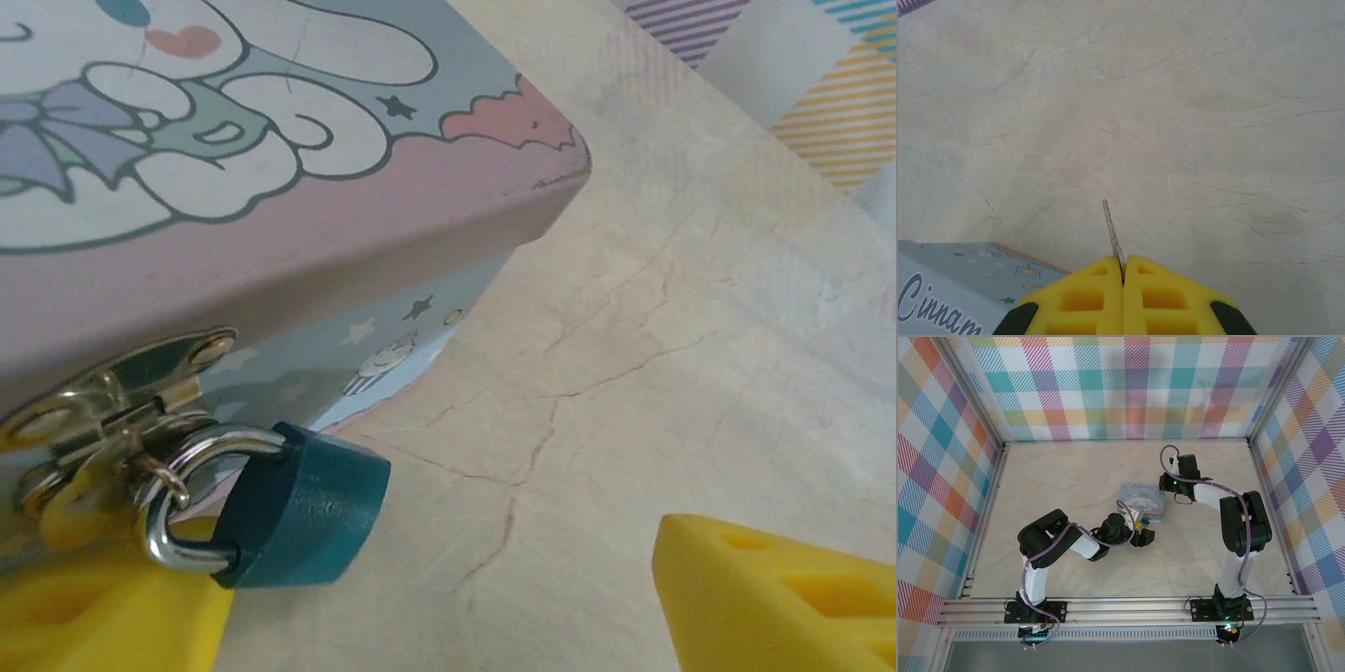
> Taking depth into account, what's the distance between the white cartoon dog at [210, 113] and point [648, 395], in inches?
6.4 in.
> Tell me the distance from the viewpoint to the white cartoon dog at [210, 113]. Measure in inches.
2.6 in.
> How far is point [84, 315] from me, looking through this camera, in inches?
1.8 in.
